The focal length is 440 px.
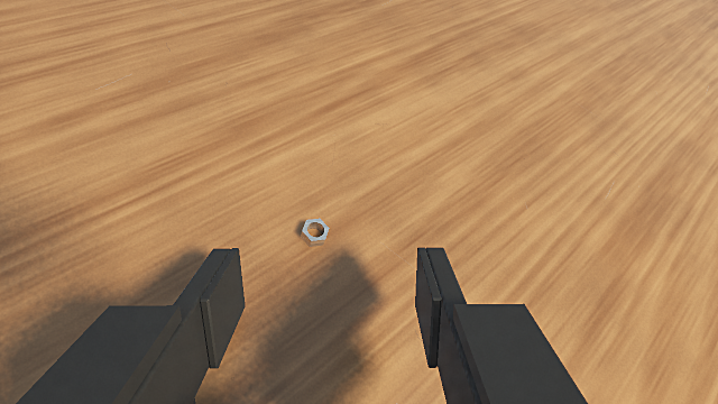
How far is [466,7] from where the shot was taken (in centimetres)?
31.1

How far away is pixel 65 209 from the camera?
157 mm

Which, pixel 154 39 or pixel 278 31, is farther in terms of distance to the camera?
pixel 278 31

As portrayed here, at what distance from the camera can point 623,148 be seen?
26.3 centimetres

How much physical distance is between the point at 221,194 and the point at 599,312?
0.168 meters

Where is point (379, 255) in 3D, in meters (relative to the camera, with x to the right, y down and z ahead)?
(0.008, 0.022, 0.179)

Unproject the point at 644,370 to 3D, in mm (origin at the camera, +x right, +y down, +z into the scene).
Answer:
(117, 69, 180)

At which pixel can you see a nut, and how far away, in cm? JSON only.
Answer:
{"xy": [312, 239], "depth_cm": 16.9}

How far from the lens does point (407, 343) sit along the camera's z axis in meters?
0.161

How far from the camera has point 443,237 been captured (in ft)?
0.630

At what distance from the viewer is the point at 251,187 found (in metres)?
0.181

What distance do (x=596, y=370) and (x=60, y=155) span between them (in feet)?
0.739

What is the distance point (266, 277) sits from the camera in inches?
6.35

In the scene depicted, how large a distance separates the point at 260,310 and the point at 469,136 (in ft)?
0.469

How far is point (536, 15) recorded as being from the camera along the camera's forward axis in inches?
13.04

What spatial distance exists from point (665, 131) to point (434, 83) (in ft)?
0.528

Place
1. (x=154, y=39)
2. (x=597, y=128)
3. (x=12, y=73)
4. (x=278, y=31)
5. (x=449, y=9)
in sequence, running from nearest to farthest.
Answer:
1. (x=12, y=73)
2. (x=154, y=39)
3. (x=278, y=31)
4. (x=597, y=128)
5. (x=449, y=9)

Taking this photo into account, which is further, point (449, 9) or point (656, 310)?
point (449, 9)
